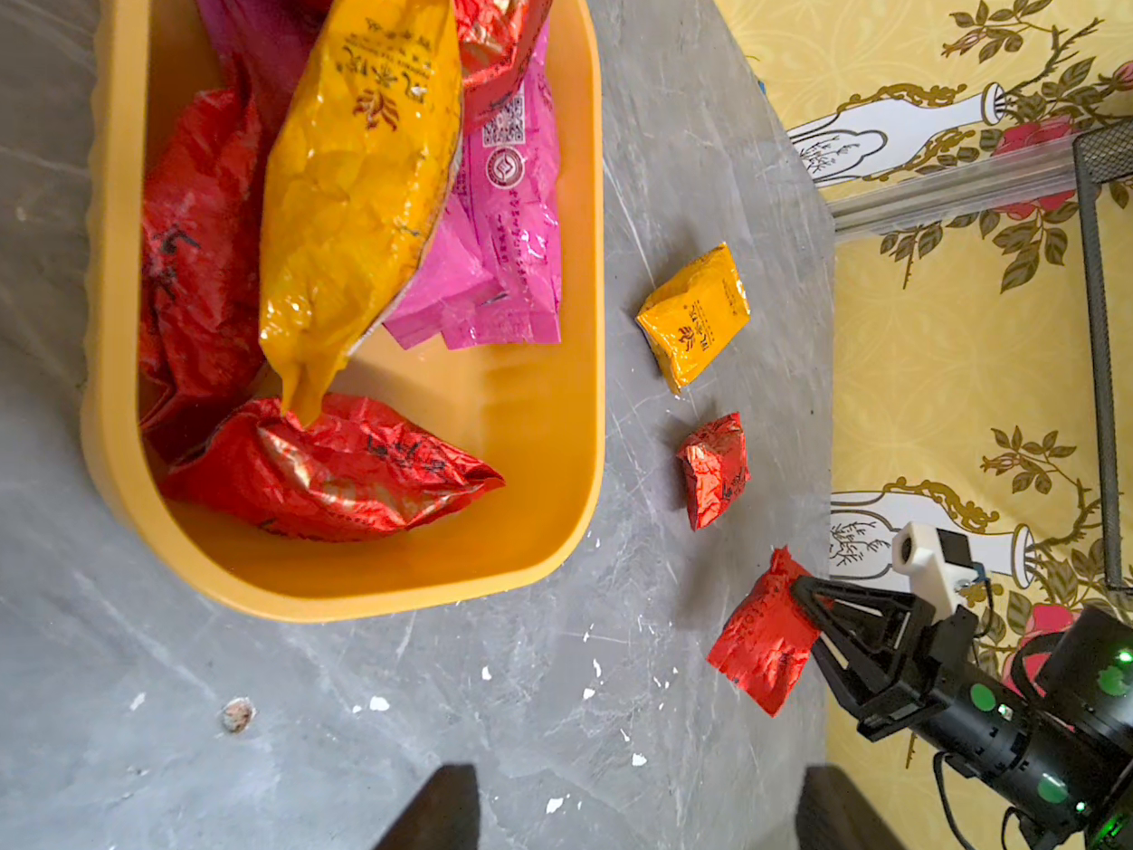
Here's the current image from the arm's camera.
From the viewpoint of this photo, the shiny red foil tea bag at pixel (x=362, y=478) is 19cm away.
The z-distance from the camera to the orange-yellow tea bag at pixel (x=356, y=187) is 15cm.
The distance from the orange-yellow tea bag at pixel (x=356, y=187) to the shiny red foil tea bag at pixel (x=362, y=478) is 8cm.
